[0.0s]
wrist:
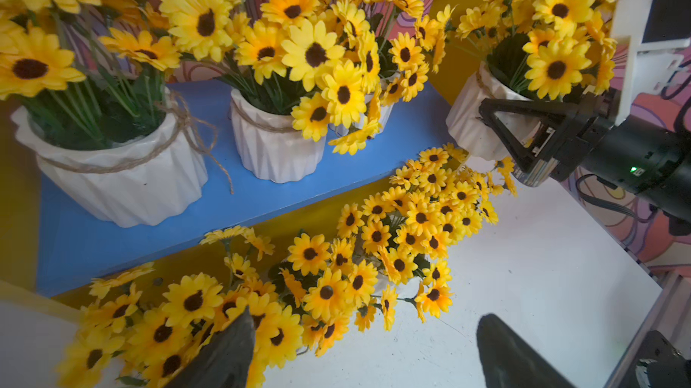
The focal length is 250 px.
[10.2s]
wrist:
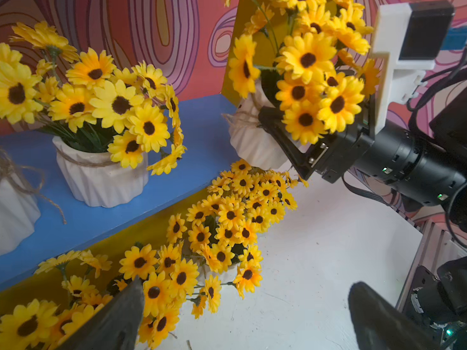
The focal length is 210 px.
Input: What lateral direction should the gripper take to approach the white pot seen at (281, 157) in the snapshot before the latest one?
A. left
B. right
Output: A. left
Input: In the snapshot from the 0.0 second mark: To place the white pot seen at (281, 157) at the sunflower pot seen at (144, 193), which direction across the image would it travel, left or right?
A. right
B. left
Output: B. left
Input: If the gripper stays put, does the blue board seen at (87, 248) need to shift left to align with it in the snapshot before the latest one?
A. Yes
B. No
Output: B. No
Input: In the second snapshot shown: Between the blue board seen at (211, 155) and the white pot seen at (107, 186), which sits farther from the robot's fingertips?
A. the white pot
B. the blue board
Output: B. the blue board
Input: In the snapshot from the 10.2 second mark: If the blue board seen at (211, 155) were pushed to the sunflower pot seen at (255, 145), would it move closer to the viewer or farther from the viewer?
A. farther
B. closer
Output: B. closer
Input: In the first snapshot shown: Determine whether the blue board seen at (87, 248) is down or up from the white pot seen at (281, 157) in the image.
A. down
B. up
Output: A. down
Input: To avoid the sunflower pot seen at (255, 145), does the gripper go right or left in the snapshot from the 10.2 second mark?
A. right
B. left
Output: B. left
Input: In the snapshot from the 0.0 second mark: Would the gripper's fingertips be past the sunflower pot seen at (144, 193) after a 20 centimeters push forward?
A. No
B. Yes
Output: B. Yes
